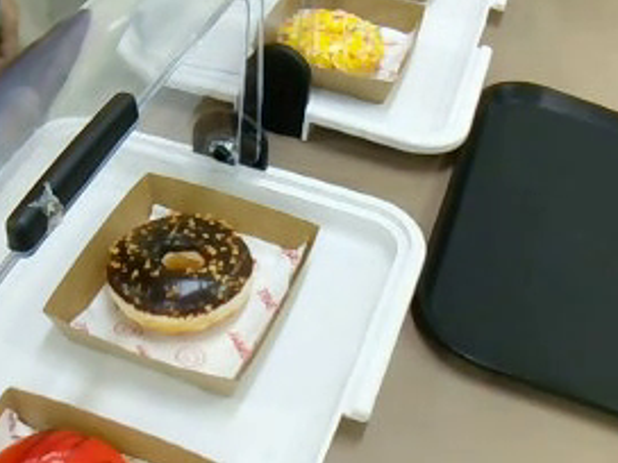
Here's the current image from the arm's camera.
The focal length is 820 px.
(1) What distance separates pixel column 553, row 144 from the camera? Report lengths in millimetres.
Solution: In this image, the depth of pixel column 553, row 144 is roughly 706 millimetres.
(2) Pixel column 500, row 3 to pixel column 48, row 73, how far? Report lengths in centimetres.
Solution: A string stretched from pixel column 500, row 3 to pixel column 48, row 73 would measure 58.1 centimetres.
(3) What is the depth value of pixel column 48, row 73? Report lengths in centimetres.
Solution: Measured from the camera, pixel column 48, row 73 is 39.3 centimetres away.
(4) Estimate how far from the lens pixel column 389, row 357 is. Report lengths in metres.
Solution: The distance from the camera to pixel column 389, row 357 is 0.520 metres.
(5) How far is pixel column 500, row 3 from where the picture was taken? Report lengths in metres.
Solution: The estimated depth of pixel column 500, row 3 from the camera is 0.840 metres.
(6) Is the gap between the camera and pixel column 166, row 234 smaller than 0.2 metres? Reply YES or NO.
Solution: NO
